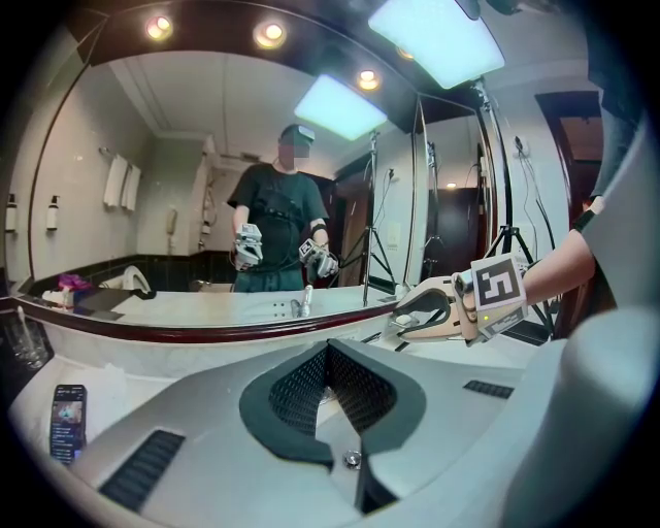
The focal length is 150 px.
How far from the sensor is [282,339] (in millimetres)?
316

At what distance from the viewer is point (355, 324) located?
420 mm

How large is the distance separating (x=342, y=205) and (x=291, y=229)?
4.021ft

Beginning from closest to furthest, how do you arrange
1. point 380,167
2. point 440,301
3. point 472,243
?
point 440,301, point 472,243, point 380,167

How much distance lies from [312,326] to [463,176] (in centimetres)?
109.9

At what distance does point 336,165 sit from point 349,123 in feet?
3.799

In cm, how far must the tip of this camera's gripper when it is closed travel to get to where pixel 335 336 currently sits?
31.9

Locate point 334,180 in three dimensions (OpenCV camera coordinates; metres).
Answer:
(0.085, -1.060, 1.906)

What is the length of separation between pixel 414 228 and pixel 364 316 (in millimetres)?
755

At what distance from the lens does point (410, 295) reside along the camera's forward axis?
0.255 m

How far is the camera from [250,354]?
0.285 m

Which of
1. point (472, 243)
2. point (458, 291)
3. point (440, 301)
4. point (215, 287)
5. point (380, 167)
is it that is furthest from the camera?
point (215, 287)

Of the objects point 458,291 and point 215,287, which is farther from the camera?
point 215,287

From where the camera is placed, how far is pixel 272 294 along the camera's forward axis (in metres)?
0.858

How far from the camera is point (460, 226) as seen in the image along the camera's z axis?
0.713m

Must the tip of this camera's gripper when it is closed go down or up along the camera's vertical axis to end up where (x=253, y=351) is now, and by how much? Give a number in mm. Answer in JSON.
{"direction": "down", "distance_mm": 139}

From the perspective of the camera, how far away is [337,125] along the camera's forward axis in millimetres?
714

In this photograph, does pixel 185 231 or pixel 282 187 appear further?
pixel 185 231

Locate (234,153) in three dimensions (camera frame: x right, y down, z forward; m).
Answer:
(-1.166, -1.355, 1.534)

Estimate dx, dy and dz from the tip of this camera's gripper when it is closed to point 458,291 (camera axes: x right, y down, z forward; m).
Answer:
(0.185, -0.009, 0.080)

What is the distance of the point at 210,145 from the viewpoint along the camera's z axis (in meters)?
1.218

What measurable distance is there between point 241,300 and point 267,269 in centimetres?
22.2

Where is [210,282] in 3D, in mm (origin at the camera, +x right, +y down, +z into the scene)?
(-1647, 289, 1877)

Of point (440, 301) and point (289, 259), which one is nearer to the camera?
point (440, 301)

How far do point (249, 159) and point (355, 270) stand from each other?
1.977 m

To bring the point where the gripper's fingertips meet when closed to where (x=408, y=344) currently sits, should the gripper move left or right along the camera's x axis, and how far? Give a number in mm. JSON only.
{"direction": "right", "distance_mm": 270}

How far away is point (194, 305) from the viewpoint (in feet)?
1.881
